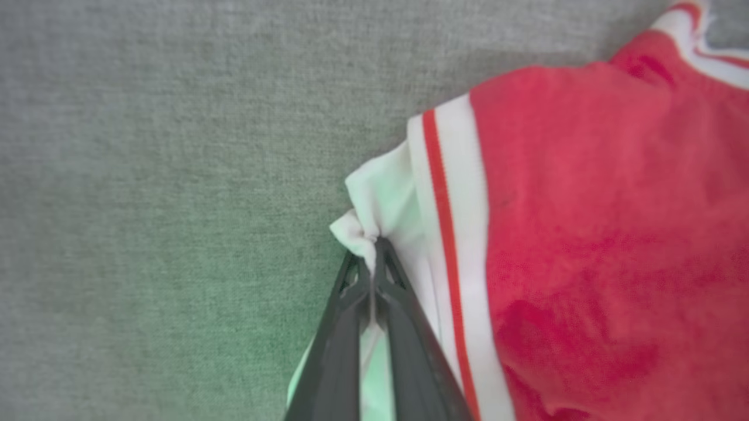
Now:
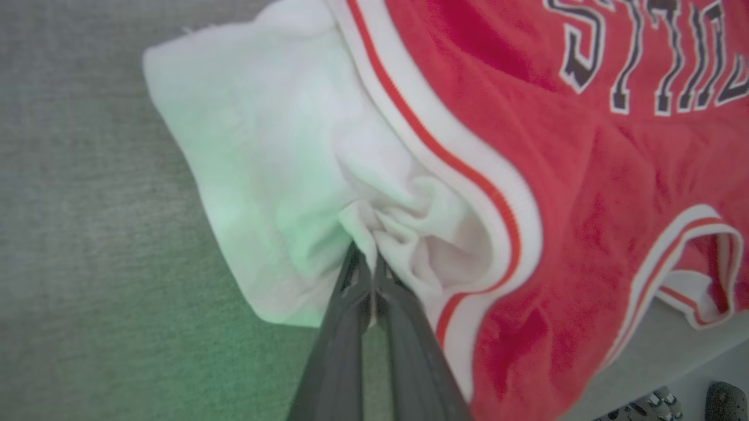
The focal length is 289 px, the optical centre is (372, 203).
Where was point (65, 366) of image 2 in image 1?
out of view
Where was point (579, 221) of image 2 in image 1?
out of view
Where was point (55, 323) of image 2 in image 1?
out of view
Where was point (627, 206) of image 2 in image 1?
out of view
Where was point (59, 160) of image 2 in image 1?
out of view
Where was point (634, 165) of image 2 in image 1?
out of view
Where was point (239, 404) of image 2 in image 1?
out of view
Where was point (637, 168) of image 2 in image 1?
out of view
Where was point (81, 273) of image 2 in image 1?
out of view
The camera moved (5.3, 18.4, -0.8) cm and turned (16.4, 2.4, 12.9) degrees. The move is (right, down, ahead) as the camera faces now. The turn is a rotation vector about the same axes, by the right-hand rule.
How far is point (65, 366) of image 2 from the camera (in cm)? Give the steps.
In image 1: out of view, so can't triangulate
Depth ~ 9.3 cm
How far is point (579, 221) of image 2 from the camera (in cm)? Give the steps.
In image 1: out of view, so can't triangulate
Depth ~ 12.9 cm
